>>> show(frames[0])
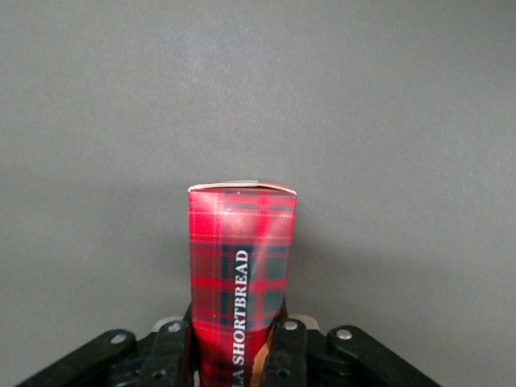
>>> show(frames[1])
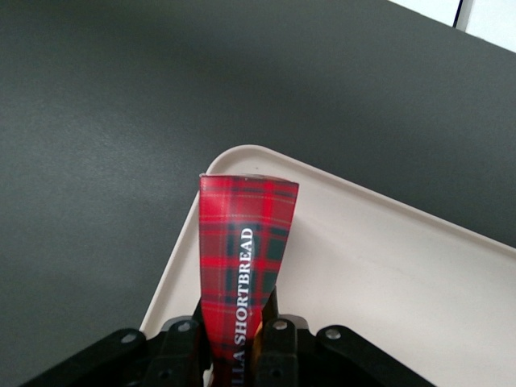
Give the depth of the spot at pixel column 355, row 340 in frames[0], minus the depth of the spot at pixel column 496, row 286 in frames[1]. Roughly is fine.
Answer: -143 millimetres
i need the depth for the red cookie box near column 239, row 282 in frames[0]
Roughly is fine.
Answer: ~118 millimetres
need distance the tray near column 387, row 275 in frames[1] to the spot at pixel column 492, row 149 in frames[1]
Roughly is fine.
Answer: ~146 millimetres
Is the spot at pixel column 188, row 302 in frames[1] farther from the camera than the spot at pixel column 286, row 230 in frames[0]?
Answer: yes
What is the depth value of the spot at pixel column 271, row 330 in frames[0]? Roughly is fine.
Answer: ~123 millimetres
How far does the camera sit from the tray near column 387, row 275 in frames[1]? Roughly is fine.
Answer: ~239 millimetres
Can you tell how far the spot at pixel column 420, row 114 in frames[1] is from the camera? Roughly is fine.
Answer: ~265 millimetres
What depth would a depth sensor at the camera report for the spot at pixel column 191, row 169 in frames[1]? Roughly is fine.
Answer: ~239 millimetres
